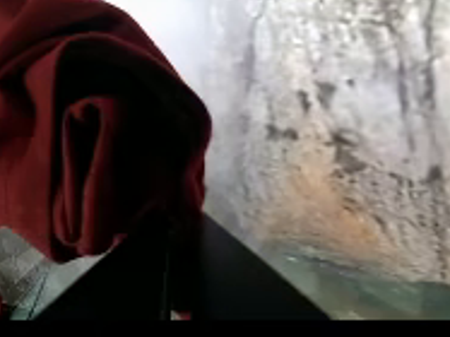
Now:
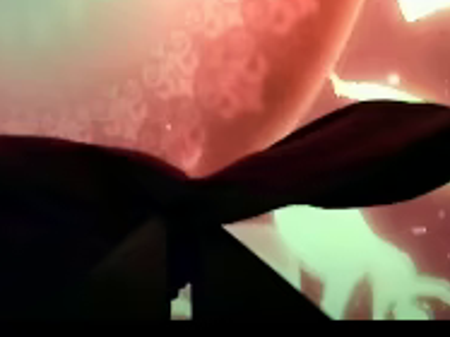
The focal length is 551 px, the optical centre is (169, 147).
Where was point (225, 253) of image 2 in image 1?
on the gripper
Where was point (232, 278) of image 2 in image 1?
on the gripper
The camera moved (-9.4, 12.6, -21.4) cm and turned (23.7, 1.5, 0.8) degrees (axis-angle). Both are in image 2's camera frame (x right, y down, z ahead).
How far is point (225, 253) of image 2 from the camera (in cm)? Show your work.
Same point in image 1: it moves with the camera, so can't triangulate
Depth by eye ≈ 12.9 cm
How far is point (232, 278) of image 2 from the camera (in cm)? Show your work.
Same point in image 1: it moves with the camera, so can't triangulate
Depth by eye ≈ 11.7 cm
